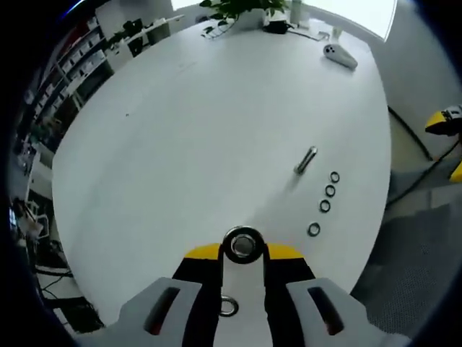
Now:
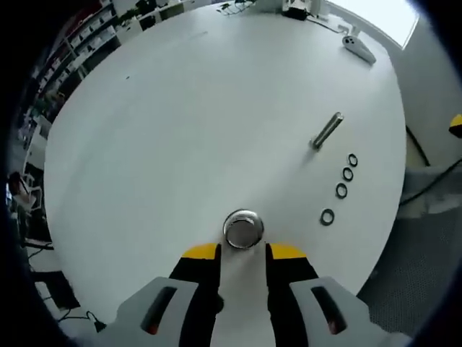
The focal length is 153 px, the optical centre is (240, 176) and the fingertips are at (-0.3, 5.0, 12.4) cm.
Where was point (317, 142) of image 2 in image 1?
[301, 167]
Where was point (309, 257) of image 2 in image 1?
[305, 258]
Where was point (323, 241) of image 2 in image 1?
[312, 248]
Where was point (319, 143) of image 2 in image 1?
[302, 168]
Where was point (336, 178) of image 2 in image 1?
[319, 196]
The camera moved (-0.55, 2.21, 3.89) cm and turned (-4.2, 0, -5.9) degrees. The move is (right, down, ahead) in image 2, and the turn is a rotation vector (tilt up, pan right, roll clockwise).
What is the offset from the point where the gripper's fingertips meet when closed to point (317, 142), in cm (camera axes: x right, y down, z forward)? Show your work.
In image 1: (301, 167)
Lens distortion: too large to triangulate
Estimated depth ≈ 15.8 cm
Right of the camera ≈ 8.9 cm
Down from the camera ≈ -4.0 cm
Offset = (right, down, depth) - fingertips = (8.9, -4.0, 15.8) - (-0.3, 5.0, 12.4) = (9.2, -9.0, 3.4) cm
Between the fingers? no
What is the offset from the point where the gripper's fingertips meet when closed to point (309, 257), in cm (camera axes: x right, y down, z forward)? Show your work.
In image 1: (305, 258)
Lens distortion: too large to triangulate
Estimated depth ≈ 13.4 cm
Right of the camera ≈ 7.2 cm
Down from the camera ≈ 8.5 cm
Offset = (right, down, depth) - fingertips = (7.2, 8.5, 13.4) - (-0.3, 5.0, 12.4) = (7.5, 3.5, 1.0) cm
Between the fingers? no
